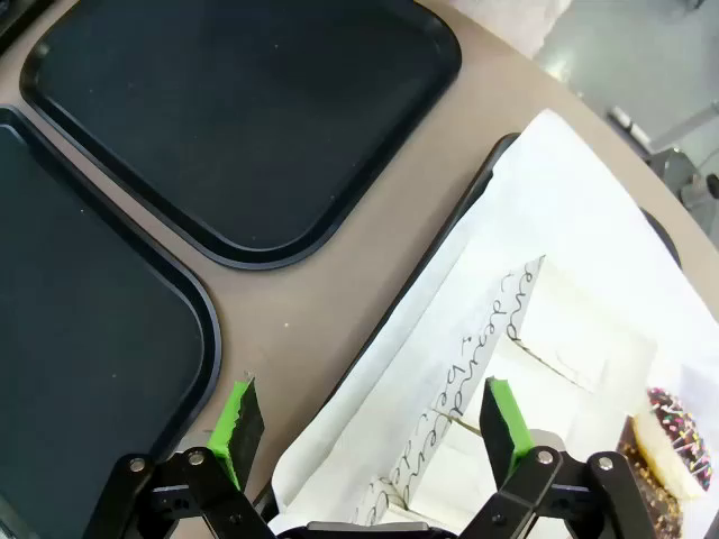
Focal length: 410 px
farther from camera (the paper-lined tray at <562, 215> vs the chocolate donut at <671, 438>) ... the paper-lined tray
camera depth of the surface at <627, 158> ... 12.1 inches
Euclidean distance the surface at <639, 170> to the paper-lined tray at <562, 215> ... 5.4 inches
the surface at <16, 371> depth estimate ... 8.5 inches
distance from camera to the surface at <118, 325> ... 9.2 inches
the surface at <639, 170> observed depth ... 12.1 inches
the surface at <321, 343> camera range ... 9.8 inches
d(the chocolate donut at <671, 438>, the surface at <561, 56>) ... 58.8 inches
